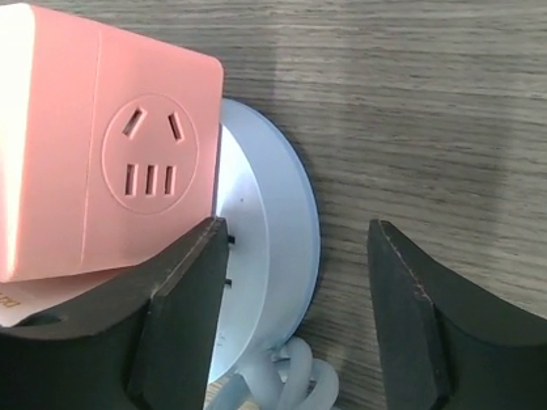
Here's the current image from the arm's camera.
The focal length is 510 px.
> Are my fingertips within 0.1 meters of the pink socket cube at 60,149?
yes
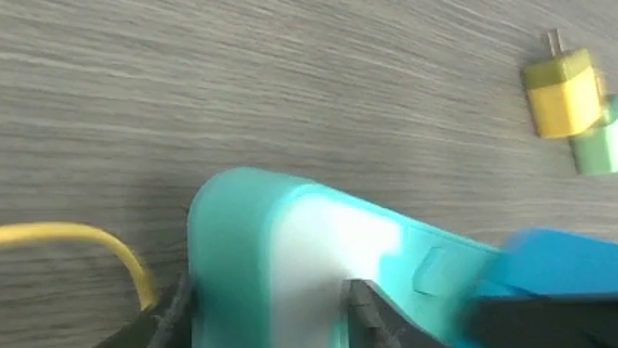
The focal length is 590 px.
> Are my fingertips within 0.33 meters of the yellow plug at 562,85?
yes
